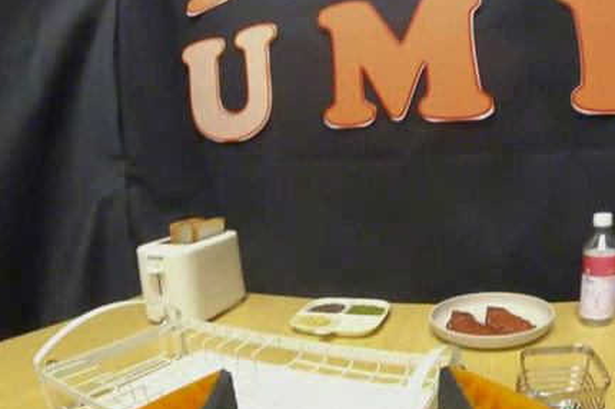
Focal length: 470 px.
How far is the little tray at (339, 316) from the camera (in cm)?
75.9
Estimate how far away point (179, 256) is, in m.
0.711
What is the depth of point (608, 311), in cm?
57.8
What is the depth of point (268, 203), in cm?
105.8
